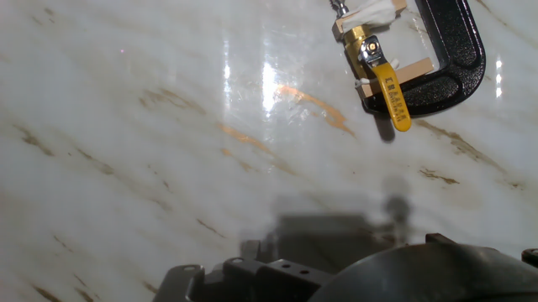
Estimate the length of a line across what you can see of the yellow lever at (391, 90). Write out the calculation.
True span ≈ 6.8 cm
Endpoints: (381, 65), (407, 130)
Span in pixels = √((407 - 381)² + (130 - 65)²) = 70 px
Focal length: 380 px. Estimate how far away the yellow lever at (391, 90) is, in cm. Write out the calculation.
Depth = focal length · true span / span in pixels = 380 · 6.8 / 70 = 36.9 cm
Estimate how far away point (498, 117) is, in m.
0.426
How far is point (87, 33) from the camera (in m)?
0.423
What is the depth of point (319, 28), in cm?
42.4
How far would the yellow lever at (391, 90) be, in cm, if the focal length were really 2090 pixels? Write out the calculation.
Depth = focal length · true span / span in pixels = 2090 · 6.8 / 70 = 203.0 cm
